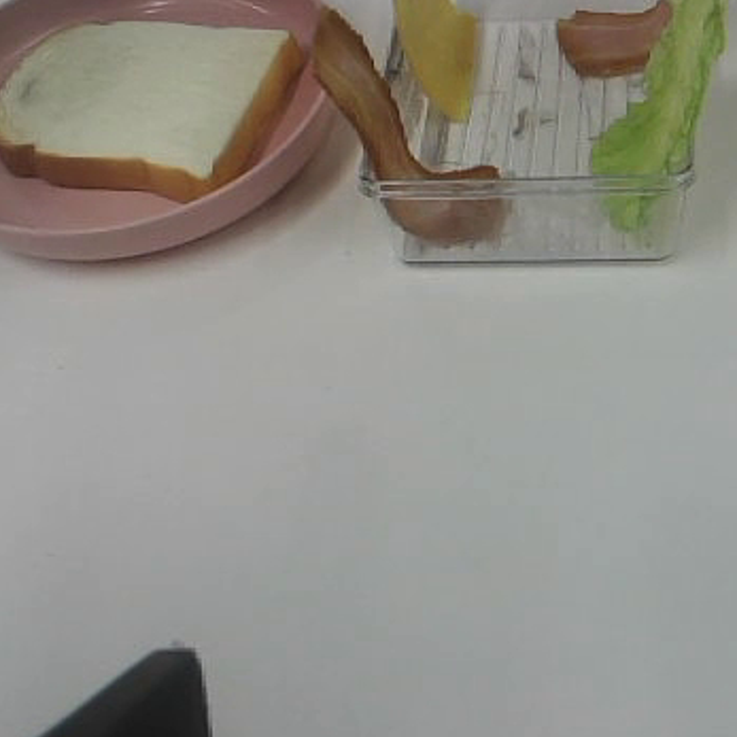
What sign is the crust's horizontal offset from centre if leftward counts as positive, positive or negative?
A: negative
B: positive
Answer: B: positive
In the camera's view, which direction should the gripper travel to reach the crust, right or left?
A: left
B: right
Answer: A: left
